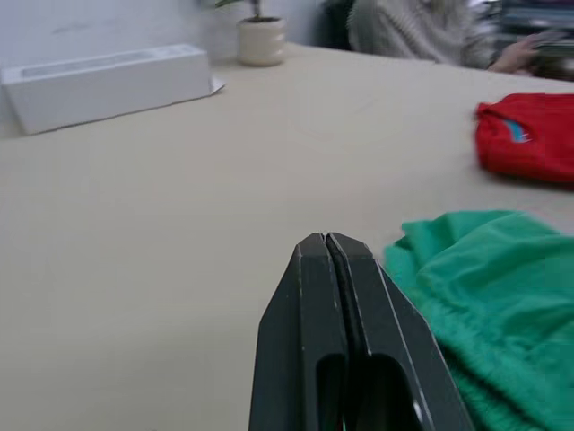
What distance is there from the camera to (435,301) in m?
0.174

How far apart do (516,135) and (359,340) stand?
0.385 meters

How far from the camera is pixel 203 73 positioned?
510 millimetres

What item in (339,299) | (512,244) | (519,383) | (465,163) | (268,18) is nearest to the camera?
(339,299)

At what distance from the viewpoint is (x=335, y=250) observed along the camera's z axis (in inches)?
3.15

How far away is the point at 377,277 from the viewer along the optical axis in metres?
0.072

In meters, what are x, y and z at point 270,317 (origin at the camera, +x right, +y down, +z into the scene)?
(-0.003, 0.020, 0.068)

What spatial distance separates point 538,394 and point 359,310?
0.114 metres

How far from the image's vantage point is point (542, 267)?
7.07 inches

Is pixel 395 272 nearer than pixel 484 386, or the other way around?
pixel 484 386

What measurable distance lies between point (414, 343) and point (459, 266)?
144mm

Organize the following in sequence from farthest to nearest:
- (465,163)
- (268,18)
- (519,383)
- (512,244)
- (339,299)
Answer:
1. (268,18)
2. (465,163)
3. (512,244)
4. (519,383)
5. (339,299)

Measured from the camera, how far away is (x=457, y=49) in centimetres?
93.7

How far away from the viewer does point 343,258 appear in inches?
3.02

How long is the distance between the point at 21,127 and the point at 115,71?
0.137 m

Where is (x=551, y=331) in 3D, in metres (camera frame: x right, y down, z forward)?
(0.116, 0.051, 0.153)

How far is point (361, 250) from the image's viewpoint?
7.9 cm

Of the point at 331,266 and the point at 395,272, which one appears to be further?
the point at 395,272

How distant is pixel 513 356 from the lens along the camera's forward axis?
14.3 centimetres

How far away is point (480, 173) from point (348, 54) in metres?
0.554

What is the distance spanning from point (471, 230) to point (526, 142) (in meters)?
0.185

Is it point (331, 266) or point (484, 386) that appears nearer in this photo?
point (331, 266)

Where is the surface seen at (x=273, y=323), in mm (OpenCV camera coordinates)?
(-3, 20, 66)
